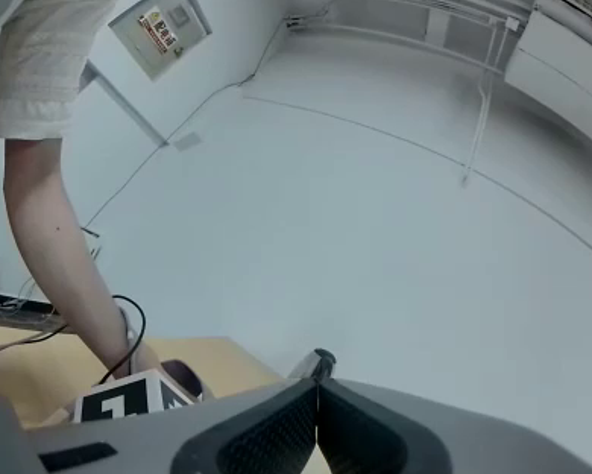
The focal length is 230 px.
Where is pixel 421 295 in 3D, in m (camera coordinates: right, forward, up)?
(0.543, 0.886, -0.244)

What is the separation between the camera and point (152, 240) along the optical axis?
1.366 m

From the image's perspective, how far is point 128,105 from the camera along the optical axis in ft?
4.010

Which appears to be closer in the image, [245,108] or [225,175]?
[225,175]

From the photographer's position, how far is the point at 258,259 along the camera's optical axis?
1.132 meters

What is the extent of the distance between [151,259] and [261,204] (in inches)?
30.86

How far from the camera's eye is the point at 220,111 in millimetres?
1656

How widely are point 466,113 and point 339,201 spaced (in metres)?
1.065

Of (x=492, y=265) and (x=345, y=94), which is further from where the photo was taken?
(x=345, y=94)

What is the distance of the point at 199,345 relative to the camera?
2.519 feet

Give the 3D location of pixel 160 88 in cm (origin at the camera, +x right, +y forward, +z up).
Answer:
(-90.7, 132.4, 101.0)

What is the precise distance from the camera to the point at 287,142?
4.545 ft

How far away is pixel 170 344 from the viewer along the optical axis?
65.5 centimetres

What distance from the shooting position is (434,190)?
1050mm

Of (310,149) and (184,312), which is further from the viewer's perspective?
(310,149)

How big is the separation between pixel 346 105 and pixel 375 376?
1.548 meters

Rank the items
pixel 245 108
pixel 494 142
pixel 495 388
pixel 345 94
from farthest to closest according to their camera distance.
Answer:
pixel 245 108, pixel 345 94, pixel 494 142, pixel 495 388

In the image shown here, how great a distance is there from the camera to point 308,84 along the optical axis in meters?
1.566

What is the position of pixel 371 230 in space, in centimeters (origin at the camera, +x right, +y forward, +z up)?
(35.3, 105.2, 3.7)

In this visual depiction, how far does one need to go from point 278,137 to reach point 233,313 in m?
1.077

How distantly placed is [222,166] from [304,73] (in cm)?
98.6

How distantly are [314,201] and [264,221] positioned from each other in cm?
27.9

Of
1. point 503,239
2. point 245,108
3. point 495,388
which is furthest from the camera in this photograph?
point 245,108
